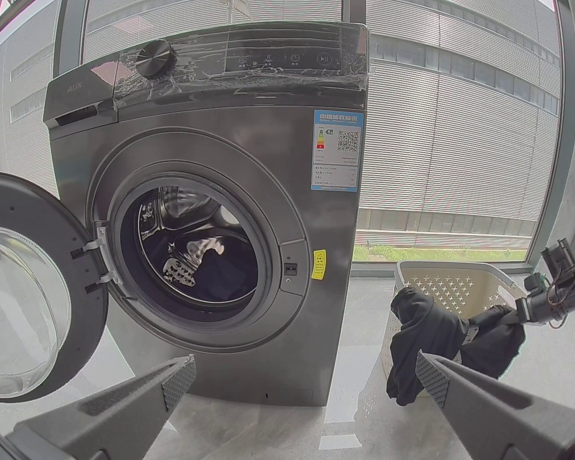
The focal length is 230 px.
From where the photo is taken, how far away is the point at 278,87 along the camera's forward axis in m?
0.279

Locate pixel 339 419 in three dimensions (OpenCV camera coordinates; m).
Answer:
(0.136, 0.518, 0.514)

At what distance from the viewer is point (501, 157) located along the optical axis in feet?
3.253

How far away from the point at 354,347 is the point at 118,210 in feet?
2.676

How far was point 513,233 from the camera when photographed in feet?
3.758

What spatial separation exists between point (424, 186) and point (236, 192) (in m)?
1.090

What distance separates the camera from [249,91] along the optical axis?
0.284 meters

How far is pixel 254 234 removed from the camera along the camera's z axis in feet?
1.211

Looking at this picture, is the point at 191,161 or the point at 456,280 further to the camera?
the point at 456,280

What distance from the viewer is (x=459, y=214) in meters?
1.130

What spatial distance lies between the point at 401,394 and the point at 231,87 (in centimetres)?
65.1

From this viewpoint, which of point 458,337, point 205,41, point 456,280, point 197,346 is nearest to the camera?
point 205,41

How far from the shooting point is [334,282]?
0.385 meters

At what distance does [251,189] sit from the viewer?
34.6 cm

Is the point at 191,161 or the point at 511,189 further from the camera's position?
the point at 511,189

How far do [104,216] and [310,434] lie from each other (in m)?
0.701

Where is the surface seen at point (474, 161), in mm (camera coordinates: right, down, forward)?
(997, -383, 1018)
